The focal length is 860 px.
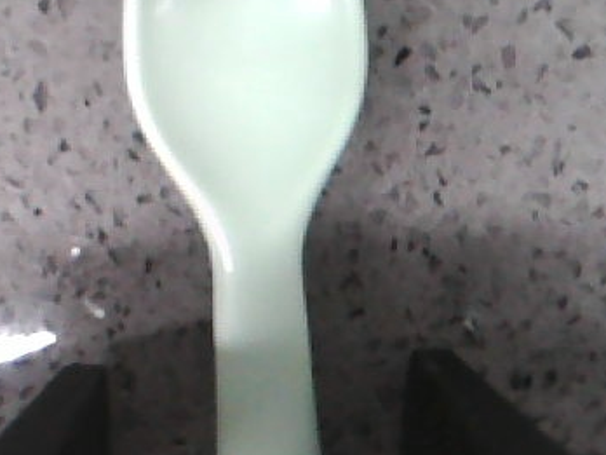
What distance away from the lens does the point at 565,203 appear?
0.129 m

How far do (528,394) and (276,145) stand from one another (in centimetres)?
5.3

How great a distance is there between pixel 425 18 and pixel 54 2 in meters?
0.054

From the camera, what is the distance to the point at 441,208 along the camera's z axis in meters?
0.128

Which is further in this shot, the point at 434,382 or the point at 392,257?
the point at 392,257

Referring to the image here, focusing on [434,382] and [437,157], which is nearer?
[434,382]

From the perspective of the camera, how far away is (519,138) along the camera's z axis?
127mm

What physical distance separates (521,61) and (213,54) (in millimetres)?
45

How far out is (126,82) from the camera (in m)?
0.124

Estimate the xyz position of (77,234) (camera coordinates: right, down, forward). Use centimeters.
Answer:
(-3.4, 0.1, 12.6)

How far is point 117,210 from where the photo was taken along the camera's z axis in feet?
0.414

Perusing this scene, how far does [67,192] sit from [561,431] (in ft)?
0.267

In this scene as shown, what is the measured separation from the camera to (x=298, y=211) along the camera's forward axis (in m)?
0.118

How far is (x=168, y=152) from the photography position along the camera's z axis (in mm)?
118

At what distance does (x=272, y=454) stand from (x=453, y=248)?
40 mm

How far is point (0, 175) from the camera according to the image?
0.411 ft

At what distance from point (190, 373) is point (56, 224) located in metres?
0.030

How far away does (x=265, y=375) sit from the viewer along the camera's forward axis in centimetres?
12.1

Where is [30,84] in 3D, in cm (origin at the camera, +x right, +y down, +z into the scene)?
(-4.0, -2.1, 12.4)

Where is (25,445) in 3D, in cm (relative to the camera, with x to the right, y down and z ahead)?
(-2.9, 2.3, 9.0)
